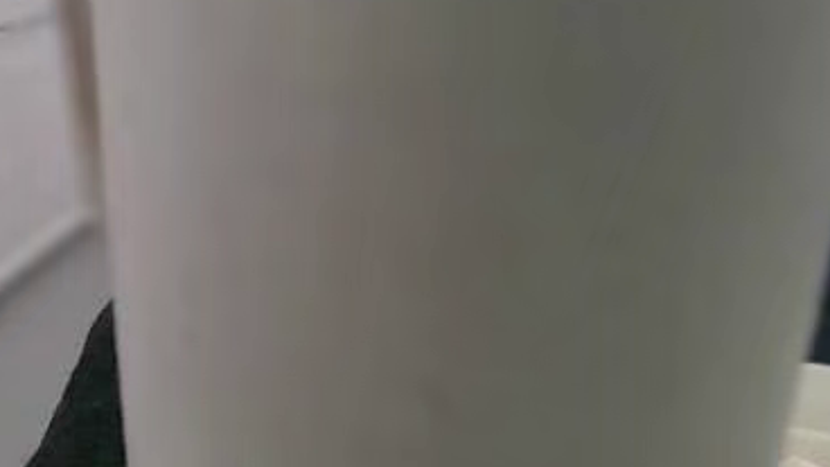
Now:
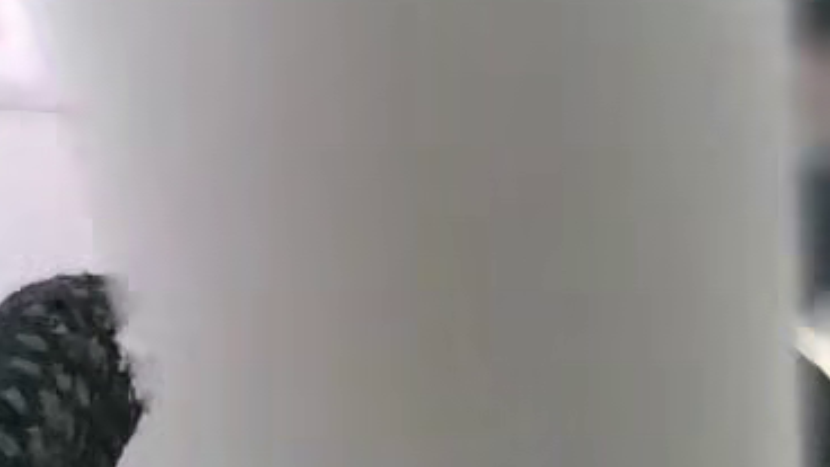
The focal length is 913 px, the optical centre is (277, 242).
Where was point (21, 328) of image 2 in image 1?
on the gripper
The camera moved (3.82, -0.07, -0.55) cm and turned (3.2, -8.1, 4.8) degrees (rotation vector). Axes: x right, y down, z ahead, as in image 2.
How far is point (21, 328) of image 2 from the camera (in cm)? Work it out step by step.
Same point in image 1: it moves with the camera, so can't triangulate
Estimated depth ≈ 7.8 cm
